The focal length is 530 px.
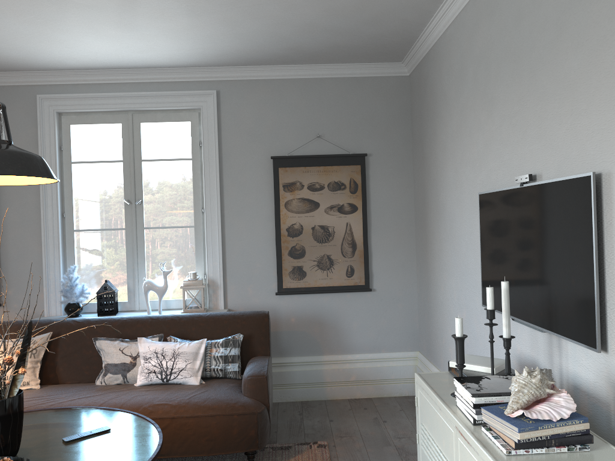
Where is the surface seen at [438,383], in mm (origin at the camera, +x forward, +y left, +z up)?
(2202, -543, -649)

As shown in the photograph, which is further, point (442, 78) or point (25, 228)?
point (25, 228)

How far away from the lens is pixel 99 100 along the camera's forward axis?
14.1 ft

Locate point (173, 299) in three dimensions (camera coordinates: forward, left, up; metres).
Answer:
(4.40, 1.11, -0.60)

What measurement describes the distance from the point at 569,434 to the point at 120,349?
2802 mm

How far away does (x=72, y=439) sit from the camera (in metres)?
2.41

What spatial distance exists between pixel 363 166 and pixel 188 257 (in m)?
1.63

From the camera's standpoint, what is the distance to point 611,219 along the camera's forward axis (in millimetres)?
1750

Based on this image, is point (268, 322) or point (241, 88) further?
point (241, 88)

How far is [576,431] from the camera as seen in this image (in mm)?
1529

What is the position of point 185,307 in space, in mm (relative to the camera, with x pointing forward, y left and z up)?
(4189, 961, -630)

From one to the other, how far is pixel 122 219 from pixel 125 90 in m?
1.06

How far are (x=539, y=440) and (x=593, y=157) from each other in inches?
38.1

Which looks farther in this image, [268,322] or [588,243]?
[268,322]

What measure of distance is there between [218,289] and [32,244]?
5.06 feet

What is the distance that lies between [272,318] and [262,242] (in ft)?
2.06

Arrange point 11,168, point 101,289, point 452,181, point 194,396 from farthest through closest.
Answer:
point 101,289, point 452,181, point 194,396, point 11,168

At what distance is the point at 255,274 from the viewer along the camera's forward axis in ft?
14.4

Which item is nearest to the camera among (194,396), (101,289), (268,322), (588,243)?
(588,243)

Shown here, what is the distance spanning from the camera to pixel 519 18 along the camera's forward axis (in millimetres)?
2371

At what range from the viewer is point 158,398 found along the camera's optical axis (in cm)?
316

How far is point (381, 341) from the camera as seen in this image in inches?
174

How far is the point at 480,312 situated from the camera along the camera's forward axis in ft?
9.80
